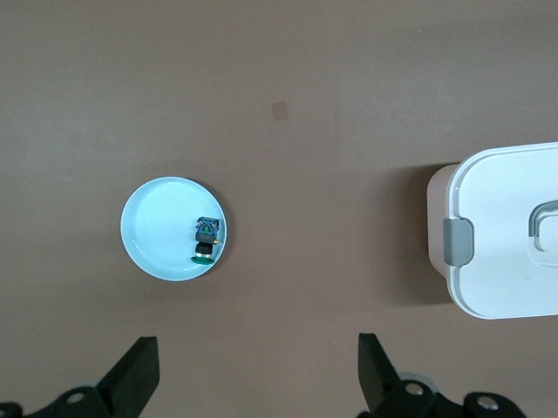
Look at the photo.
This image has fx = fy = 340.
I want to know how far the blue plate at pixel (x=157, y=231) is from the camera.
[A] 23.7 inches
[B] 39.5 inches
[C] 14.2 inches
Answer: A
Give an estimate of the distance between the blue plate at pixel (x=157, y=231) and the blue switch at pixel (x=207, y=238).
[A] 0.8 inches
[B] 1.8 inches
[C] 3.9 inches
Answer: C
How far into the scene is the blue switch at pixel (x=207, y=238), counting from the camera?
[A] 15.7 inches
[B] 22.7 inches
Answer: B
